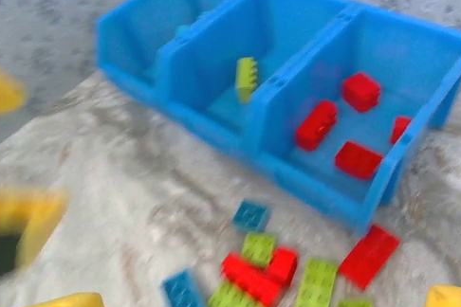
Prompt: Is the small red block at (x=374, y=250) less or more of a hazard to an arm working on the right side of the view than to one on the left?
a: less
b: more
Response: b

Prompt: Which half of the picture (right or left) would you mask so that the small red block at (x=374, y=250) stays visible?
a: left
b: right
Response: a

